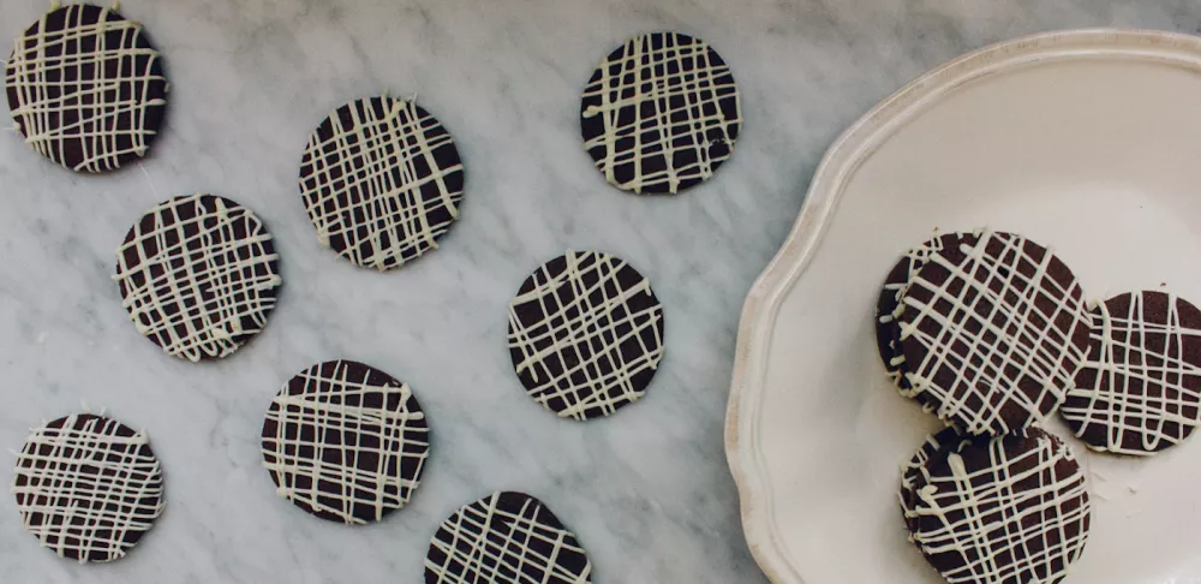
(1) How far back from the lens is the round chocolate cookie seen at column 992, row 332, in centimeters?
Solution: Depth: 34.6 cm.
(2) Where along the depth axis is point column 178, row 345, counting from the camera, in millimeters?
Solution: Roughly 391 mm from the viewpoint.
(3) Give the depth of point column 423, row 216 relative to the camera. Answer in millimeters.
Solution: It's 379 mm away.
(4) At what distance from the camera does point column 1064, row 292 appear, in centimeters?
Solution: It's 34.9 cm away.
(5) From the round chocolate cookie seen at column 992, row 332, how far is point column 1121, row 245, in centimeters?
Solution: The distance is about 5.9 cm.
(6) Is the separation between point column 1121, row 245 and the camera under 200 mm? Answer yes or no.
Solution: no
